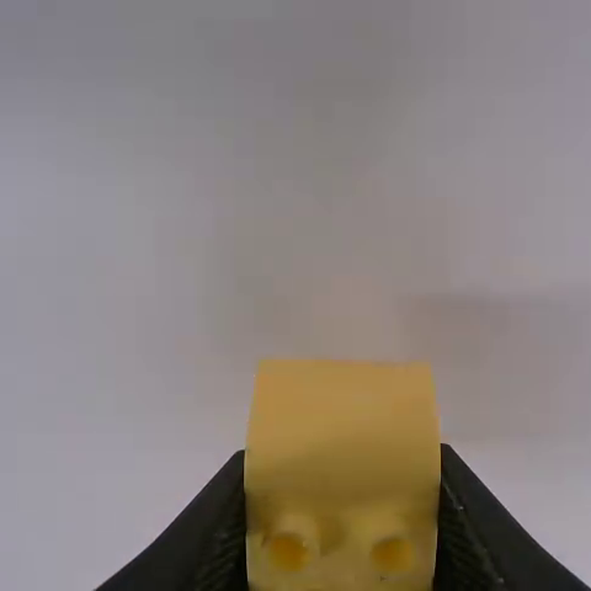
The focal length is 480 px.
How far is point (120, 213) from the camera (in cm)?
11.4
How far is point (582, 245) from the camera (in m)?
0.121
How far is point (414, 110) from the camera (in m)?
0.107
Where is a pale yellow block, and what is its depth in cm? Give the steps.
Position in the image: (341, 454)
Endpoints: (245, 475), (438, 475)
Apparent span = 438 − 245 = 193 px
True span ≈ 3.1 cm
Depth = focal length × true span ÷ apparent span = 480 × 3.1 ÷ 193 = 7.7 cm
